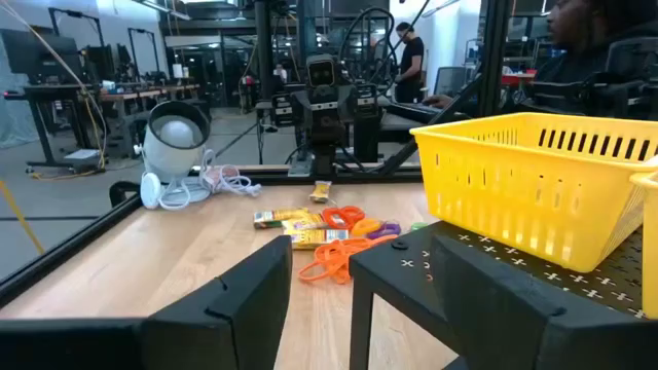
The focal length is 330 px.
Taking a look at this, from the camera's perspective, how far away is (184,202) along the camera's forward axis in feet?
2.08

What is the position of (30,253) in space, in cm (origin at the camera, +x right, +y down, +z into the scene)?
(-202.3, 43.6, 221.1)

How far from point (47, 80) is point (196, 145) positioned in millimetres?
4460

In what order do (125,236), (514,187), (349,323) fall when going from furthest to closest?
1. (125,236)
2. (349,323)
3. (514,187)

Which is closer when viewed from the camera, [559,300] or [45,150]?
[559,300]

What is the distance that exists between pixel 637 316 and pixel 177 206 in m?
0.65

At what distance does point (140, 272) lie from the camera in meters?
0.44

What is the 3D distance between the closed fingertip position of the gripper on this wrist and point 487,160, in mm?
99

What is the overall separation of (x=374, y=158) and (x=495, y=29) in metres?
0.57

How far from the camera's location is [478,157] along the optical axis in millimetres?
175

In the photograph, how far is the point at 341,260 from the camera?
42.8 cm

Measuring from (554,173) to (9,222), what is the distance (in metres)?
3.73

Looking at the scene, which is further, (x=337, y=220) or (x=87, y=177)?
(x=87, y=177)

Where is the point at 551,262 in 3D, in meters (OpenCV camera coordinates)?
(0.112, 0.038, 0.168)

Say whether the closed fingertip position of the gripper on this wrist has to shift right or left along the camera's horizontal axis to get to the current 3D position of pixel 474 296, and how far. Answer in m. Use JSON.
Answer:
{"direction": "right", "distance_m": 0.024}

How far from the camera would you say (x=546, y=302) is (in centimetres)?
6.2

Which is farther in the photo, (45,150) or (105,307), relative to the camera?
(45,150)

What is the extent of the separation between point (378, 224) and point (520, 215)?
0.37 metres

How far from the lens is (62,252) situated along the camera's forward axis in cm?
46.5

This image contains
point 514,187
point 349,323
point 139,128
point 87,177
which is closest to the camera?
point 514,187

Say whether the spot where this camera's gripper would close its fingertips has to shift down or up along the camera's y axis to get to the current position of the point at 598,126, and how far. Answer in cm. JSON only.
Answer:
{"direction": "up", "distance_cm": 6.5}

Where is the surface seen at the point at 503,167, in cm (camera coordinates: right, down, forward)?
(8.6, -1.1, 16.6)

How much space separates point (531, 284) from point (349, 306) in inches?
12.70

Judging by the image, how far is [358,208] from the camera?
0.62 metres

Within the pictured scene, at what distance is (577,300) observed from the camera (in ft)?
0.20

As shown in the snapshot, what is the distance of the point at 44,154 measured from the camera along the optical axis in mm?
3974

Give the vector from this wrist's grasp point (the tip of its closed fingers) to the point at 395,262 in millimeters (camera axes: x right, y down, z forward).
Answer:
(23, 20, 66)
